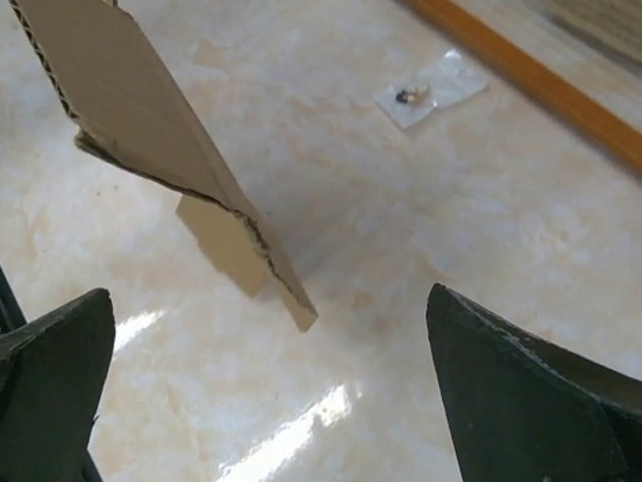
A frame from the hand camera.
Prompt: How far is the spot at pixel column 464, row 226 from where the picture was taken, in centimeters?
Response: 37.7 centimeters

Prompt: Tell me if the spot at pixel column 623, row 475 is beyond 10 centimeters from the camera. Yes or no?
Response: No

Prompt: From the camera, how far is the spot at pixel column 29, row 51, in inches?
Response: 19.5 inches

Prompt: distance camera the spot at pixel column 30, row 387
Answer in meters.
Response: 0.095 meters

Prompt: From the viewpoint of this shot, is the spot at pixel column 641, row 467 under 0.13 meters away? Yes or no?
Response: Yes

